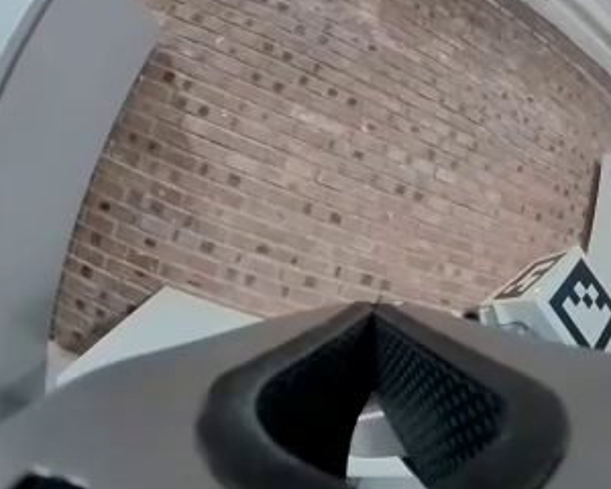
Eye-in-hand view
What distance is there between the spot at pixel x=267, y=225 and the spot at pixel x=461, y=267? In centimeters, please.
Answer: 79.3
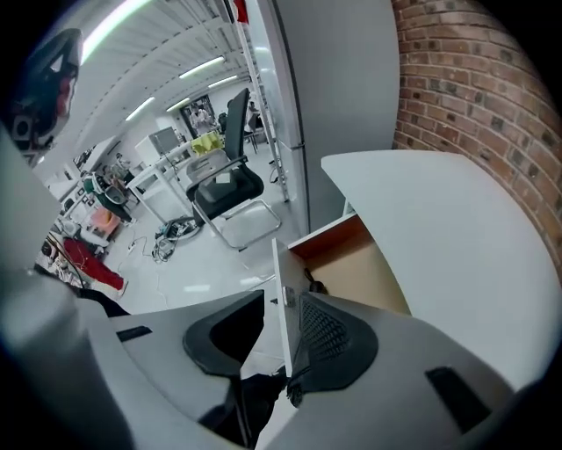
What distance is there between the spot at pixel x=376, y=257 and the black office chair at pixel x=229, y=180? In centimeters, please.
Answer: 77.6
